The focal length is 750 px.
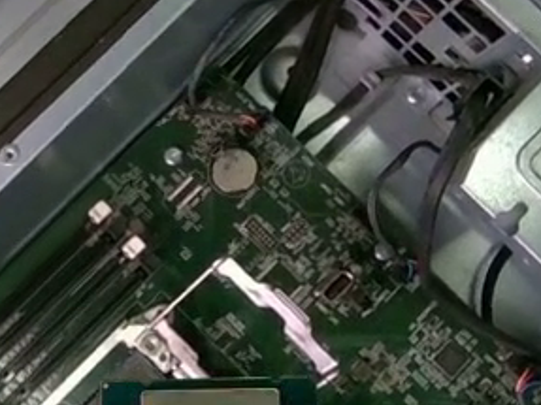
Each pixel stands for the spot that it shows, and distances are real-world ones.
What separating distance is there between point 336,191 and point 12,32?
17.4 cm

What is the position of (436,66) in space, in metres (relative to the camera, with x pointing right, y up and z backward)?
(0.070, 0.058, -0.331)

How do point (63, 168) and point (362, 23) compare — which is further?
point (362, 23)

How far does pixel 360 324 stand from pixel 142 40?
0.191 m

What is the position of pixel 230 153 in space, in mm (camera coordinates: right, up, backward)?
(-18, 21, -327)

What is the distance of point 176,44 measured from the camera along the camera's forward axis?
248 mm

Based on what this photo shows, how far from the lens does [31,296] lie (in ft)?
1.040

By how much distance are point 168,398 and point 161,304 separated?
6.25 inches

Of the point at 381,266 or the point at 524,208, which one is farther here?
the point at 381,266

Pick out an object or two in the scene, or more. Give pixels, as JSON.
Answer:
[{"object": "cpu cover", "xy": [276, 311]}]

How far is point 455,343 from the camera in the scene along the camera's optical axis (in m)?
0.338

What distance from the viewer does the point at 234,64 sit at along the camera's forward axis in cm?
34.9

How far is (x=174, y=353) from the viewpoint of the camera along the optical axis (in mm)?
315

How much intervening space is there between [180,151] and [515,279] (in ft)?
0.528

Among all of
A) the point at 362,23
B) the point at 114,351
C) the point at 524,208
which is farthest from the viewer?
the point at 362,23

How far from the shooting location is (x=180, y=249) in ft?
1.074

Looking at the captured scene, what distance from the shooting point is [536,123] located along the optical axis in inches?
10.37

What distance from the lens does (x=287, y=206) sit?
33.5cm
